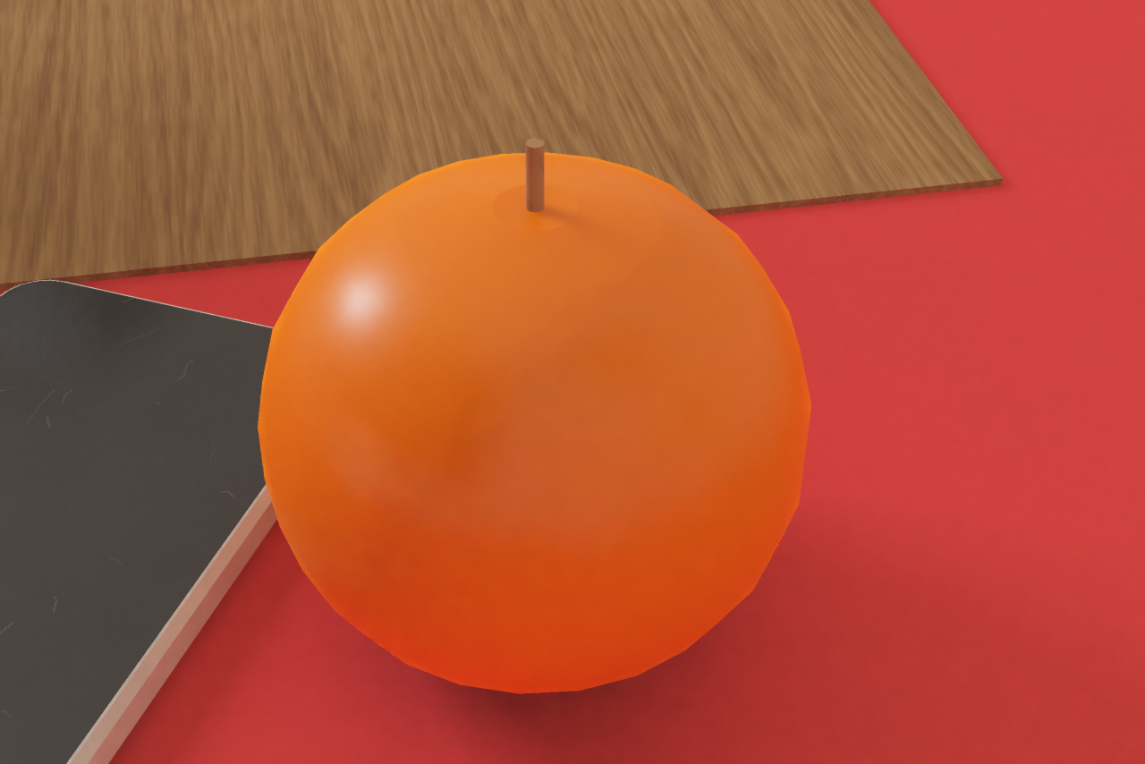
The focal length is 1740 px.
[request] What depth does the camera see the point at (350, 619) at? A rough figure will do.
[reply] Around 250 mm.
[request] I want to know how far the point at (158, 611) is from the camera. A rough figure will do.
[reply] Somewhere near 272 mm.
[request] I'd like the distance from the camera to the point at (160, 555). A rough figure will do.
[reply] Maybe 282 mm.
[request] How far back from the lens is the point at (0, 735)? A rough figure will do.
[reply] Looks like 252 mm.
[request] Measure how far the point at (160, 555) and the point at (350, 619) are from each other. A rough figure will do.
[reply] That's roughly 48 mm.
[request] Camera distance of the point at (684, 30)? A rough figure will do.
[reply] I'd say 440 mm.
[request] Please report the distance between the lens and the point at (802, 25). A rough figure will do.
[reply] Close to 444 mm.
